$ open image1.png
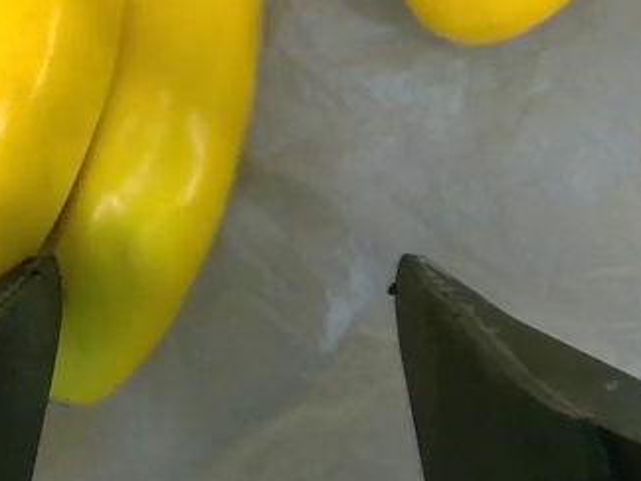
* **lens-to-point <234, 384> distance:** 171 millimeters.
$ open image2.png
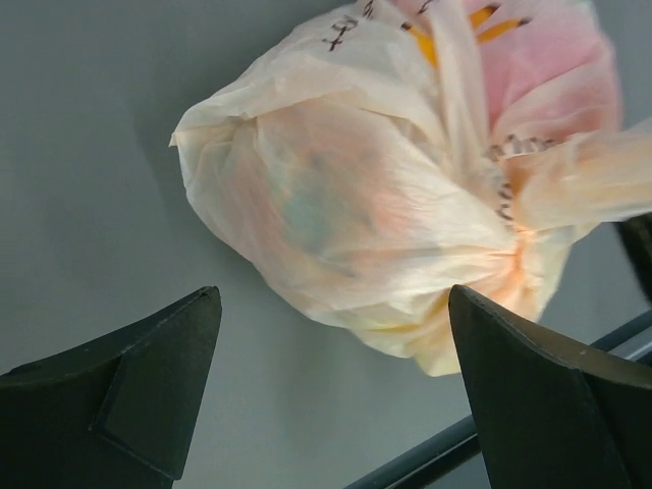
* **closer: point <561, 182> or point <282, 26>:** Point <561, 182>.
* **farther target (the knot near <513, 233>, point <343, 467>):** Point <343, 467>.
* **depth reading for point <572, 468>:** 74 millimeters.
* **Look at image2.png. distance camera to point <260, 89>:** 178 millimeters.
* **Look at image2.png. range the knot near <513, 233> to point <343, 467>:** 231 millimeters.
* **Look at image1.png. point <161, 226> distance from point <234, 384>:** 53 millimeters.
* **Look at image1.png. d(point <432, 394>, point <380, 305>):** 44 millimeters.
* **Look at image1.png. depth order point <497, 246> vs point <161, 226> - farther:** Point <497, 246>.
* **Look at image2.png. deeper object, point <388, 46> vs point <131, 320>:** Point <131, 320>.
